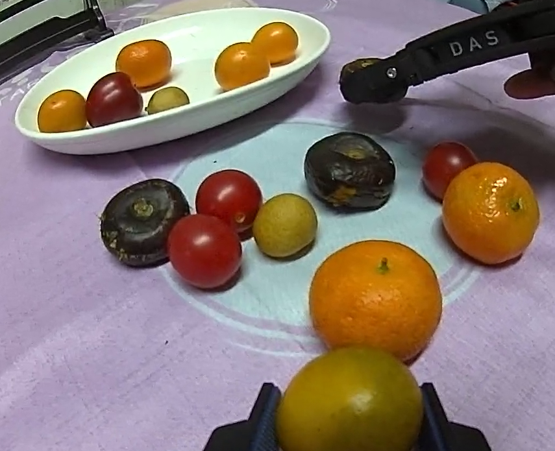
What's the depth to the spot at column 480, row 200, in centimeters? 14.0 centimeters
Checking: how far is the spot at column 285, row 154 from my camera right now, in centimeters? 22.1 centimeters
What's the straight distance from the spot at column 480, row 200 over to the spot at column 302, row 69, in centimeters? 14.0 centimeters
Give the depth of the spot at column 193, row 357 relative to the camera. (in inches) 5.3 inches
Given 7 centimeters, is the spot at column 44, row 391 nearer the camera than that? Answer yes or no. no
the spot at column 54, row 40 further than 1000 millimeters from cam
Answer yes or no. no
